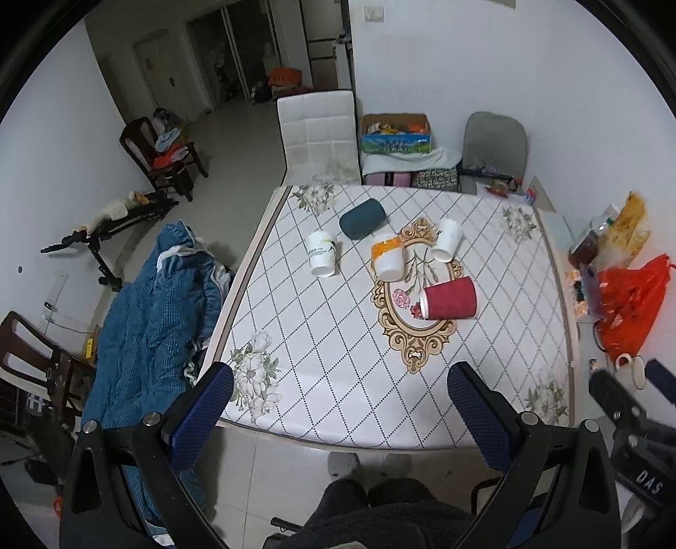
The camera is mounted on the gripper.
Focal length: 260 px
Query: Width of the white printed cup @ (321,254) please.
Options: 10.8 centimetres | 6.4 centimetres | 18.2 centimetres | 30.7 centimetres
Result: 6.4 centimetres
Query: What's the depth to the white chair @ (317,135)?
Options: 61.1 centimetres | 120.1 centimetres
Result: 120.1 centimetres
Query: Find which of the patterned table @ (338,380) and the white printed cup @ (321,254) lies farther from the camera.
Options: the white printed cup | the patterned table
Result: the white printed cup
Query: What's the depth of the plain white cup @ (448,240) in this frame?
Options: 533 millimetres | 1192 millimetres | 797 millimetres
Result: 533 millimetres
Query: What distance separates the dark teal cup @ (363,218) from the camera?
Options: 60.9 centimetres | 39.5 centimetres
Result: 60.9 centimetres
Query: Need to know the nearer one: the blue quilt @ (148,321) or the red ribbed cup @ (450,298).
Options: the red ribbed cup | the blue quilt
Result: the red ribbed cup
